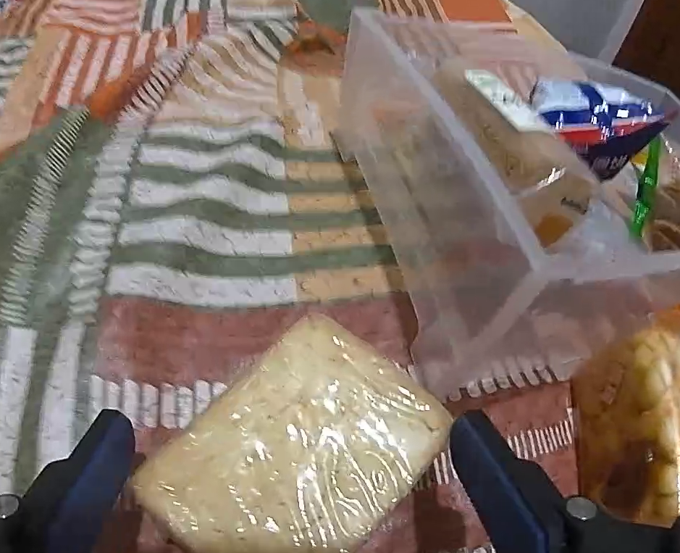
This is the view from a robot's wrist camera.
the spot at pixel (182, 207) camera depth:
7.2 inches.
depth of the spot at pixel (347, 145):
9.0 inches.
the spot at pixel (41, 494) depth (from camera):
2.5 inches.
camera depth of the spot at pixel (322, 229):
7.8 inches.
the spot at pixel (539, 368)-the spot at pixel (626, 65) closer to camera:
The spot at pixel (539, 368).
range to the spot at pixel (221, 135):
8.7 inches.
